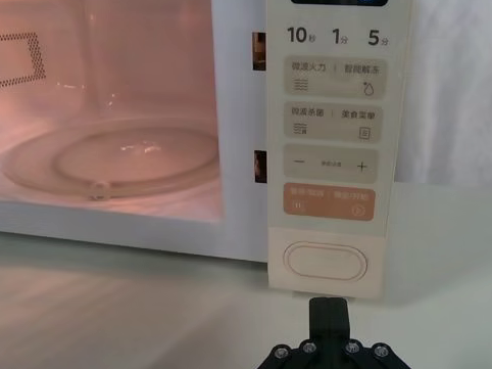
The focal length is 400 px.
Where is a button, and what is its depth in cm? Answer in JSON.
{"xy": [323, 261], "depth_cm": 27.8}
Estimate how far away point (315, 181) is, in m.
0.255
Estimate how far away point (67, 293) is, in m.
0.295
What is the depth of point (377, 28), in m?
0.217
